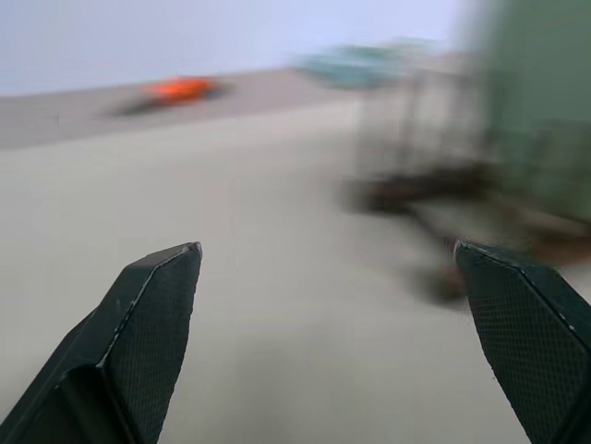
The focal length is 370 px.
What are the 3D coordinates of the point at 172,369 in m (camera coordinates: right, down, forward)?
(-0.027, 0.032, 0.079)

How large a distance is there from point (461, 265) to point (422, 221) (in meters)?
0.169

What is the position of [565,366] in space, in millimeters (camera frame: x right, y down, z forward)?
(46, 25, 61)

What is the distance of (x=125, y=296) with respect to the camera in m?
0.067

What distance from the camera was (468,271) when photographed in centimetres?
9.5

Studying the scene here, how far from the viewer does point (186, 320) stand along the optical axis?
0.293ft

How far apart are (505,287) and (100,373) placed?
0.080 m

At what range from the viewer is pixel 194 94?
1.617 feet

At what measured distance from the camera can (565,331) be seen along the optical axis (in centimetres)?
6.1

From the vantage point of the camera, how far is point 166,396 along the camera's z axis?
75 mm

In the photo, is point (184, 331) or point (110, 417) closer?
point (110, 417)

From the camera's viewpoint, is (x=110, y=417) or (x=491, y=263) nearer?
(x=110, y=417)

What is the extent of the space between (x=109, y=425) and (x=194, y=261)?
0.044m

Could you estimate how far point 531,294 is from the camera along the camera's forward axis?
0.070 meters

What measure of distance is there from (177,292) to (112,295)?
1.9 cm

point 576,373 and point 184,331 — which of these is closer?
point 576,373

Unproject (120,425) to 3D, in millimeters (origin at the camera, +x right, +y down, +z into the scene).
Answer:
(-30, 34, 61)

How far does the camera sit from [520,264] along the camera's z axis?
78 millimetres

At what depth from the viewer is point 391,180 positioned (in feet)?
0.906
